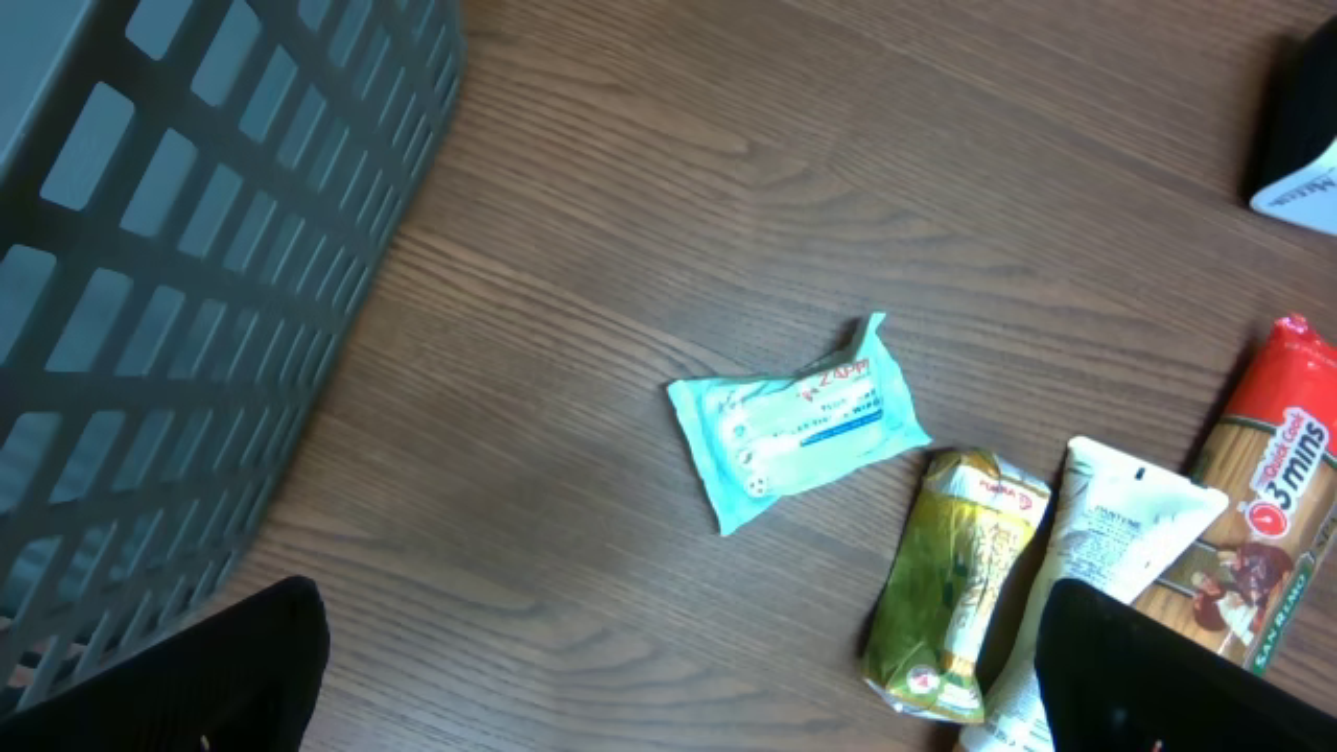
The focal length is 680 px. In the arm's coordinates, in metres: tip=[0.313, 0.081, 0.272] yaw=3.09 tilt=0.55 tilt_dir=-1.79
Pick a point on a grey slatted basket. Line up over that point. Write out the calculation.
Grey slatted basket: pixel (224, 124)
Going straight down, the gripper lands at: (619, 482)
Offset right in the picture ≈ -0.110 m
Offset up in the picture ≈ 0.106 m
Picture right, in the arm's axes = (cos(yaw), sin(yaw)) = (cos(3.09), sin(3.09)) = (-0.999, 0.052)
Picture up, in the arm's axes = (-sin(yaw), cos(yaw)) = (-0.052, -0.999)
Move = offset right * picture right + offset up * picture up = -0.110 * (-0.999, 0.052) + 0.106 * (-0.052, -0.999) = (0.104, -0.112) m
Target = tip + move = (0.313, 0.081) + (0.104, -0.112) = (0.417, -0.031) m
Distance to move = sqrt(0.104^2 + (-0.112)^2) = 0.153 m
Lined up already (within 0.02 m)? 0.153 >= 0.02, so no
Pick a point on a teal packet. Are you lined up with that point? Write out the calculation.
Teal packet: pixel (790, 431)
Going straight down, the gripper lands at: (619, 482)
Offset right in the picture ≈ 0.087 m
Offset up in the picture ≈ 0.029 m
Picture right, in the arm's axes = (cos(yaw), sin(yaw)) = (cos(3.09), sin(3.09)) = (-0.999, 0.052)
Picture up, in the arm's axes = (-sin(yaw), cos(yaw)) = (-0.052, -0.999)
Move = offset right * picture right + offset up * picture up = 0.087 * (-0.999, 0.052) + 0.029 * (-0.052, -0.999) = (-0.088, -0.024) m
Target = tip + move = (0.313, 0.081) + (-0.088, -0.024) = (0.225, 0.057) m
Distance to move = sqrt((-0.088)^2 + (-0.024)^2) = 0.091 m
Lined up (within 0.02 m)? 0.091 >= 0.02, so no
